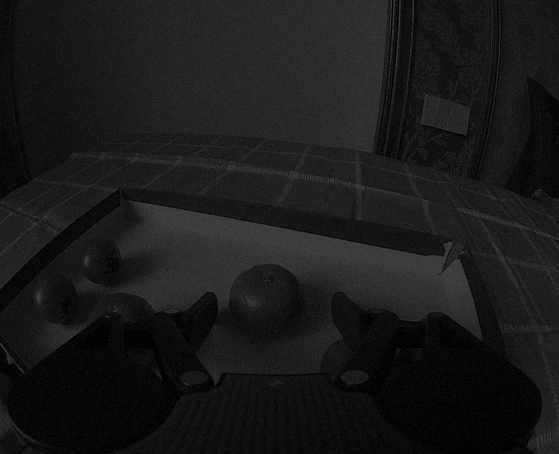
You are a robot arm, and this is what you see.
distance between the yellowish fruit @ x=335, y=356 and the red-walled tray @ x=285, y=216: 12 centimetres
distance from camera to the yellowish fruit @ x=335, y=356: 12 centimetres
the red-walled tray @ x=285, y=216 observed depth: 22 centimetres
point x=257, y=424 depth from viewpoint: 4 centimetres
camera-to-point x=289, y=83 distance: 67 centimetres
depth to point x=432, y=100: 60 centimetres
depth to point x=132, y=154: 42 centimetres
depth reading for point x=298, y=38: 60 centimetres
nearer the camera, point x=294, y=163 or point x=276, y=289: point x=276, y=289
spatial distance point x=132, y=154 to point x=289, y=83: 46 centimetres
